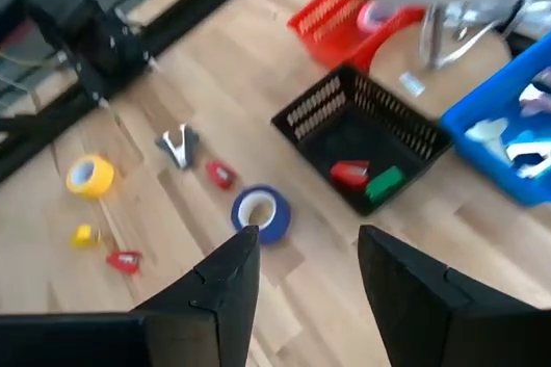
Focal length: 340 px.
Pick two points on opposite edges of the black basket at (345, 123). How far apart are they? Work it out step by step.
Actual span ~ 11.1 cm
Edge pixels: (319, 172), (397, 99)
Apparent span = sqrt((397 - 319)**2 + (172 - 99)**2) = 107 px
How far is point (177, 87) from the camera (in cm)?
52.8
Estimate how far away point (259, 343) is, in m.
0.32
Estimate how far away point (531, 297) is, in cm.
27.2
